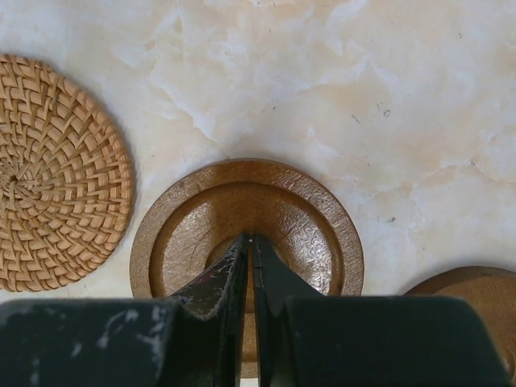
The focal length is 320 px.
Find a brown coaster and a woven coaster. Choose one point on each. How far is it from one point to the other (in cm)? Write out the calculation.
Brown coaster: at (230, 197), depth ≈ 14.4 cm
Woven coaster: at (67, 179), depth ≈ 14.2 cm
Difference in the image plane ≈ 7.4 cm
Depth difference = 14.4 - 14.2 = 0.2 cm
Distance = sqrt(difference in the image plane^2 + depth difference^2) = sqrt(7.4^2 + 0.2^2) = 7.4 cm
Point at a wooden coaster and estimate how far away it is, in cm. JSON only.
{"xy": [488, 288], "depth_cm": 15.2}
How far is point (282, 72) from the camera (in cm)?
14.0
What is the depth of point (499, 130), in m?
0.148
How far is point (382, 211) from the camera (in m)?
0.154
